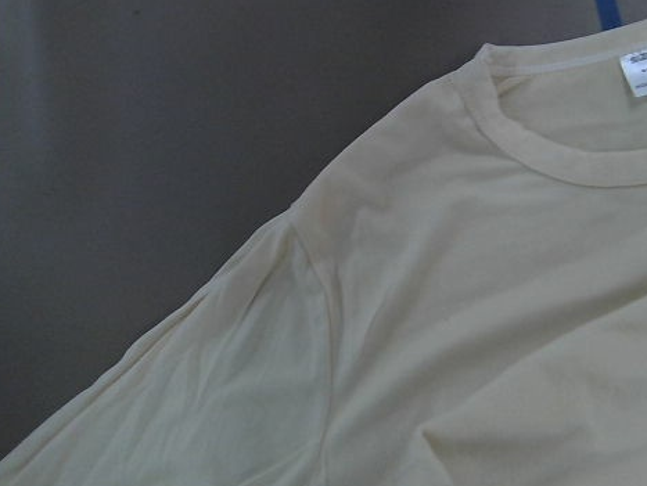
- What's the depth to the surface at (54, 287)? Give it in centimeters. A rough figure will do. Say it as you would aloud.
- Thirty-nine centimetres.
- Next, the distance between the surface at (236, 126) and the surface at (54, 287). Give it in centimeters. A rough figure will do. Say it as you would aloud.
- Fifteen centimetres.
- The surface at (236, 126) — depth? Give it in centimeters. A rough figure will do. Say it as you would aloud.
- Thirty-eight centimetres.
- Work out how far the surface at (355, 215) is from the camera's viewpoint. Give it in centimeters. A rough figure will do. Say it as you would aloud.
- Thirty-five centimetres.
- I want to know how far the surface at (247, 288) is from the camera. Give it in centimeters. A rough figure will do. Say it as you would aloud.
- Thirty-six centimetres.
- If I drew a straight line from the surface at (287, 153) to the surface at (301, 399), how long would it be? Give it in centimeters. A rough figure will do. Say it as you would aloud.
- Fourteen centimetres.
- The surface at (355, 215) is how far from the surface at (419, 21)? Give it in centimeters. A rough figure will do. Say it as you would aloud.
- Twelve centimetres.
